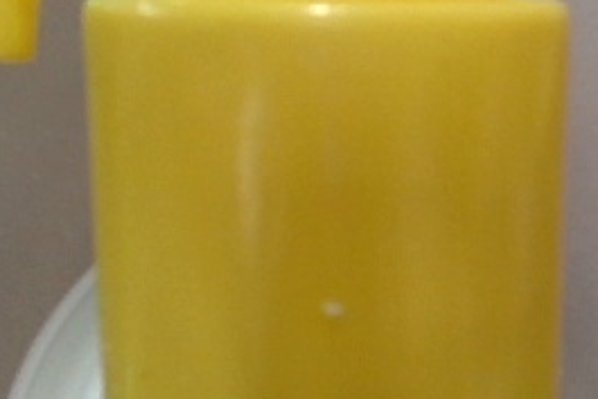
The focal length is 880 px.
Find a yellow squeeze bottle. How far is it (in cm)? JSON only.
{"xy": [326, 102], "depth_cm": 7.3}
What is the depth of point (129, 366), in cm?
8.1
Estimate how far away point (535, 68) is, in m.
0.08
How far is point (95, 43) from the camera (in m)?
0.08
